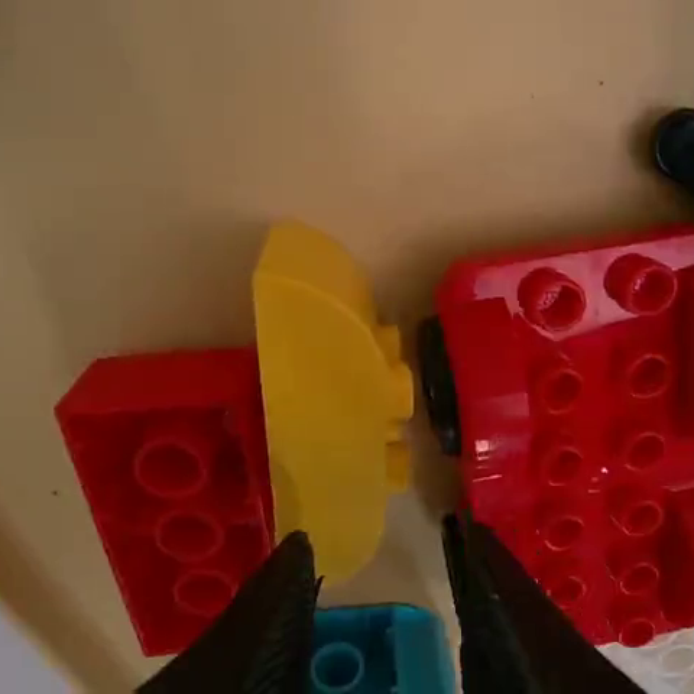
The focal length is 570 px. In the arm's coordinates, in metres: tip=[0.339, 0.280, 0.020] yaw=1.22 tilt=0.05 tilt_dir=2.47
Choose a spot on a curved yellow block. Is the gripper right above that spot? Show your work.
Curved yellow block: pixel (326, 405)
Where the gripper would land: (389, 525)
Gap right in the picture ≈ -0.011 m
Gap up in the picture ≈ 0.026 m
Picture right, in the arm's axes = (cos(yaw), sin(yaw)) = (cos(1.22), sin(1.22)) = (0.344, 0.939)
Picture up, in the arm's axes = (-sin(yaw), cos(yaw)) = (-0.939, 0.344)
Move = gap right · picture right + gap up · picture up = -0.011 · (0.344, 0.939) + 0.026 · (-0.939, 0.344) = (-0.028, -0.001) m
Goal = tip + move = (0.339, 0.280) + (-0.028, -0.001) = (0.311, 0.279) m
Distance to move = √((-0.028)² + (-0.001)²) = 0.028 m
Lined up (within 0.02 m)? 0.028 ≥ 0.02, so no
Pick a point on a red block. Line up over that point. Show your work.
Red block: pixel (178, 505)
Where the gripper would land: (389, 525)
Gap right in the picture ≈ -0.038 m
Gap up in the picture ≈ 0.005 m
Picture right, in the arm's axes = (cos(yaw), sin(yaw)) = (cos(1.22), sin(1.22)) = (0.344, 0.939)
Picture up, in the arm's axes = (-sin(yaw), cos(yaw)) = (-0.939, 0.344)
Move = gap right · picture right + gap up · picture up = -0.038 · (0.344, 0.939) + 0.005 · (-0.939, 0.344) = (-0.018, -0.034) m
Goal = tip + move = (0.339, 0.280) + (-0.018, -0.034) = (0.321, 0.246) m
Distance to move = √((-0.018)² + (-0.034)²) = 0.038 m
Lined up before moving (within 0.02 m)? 0.038 ≥ 0.02, so no
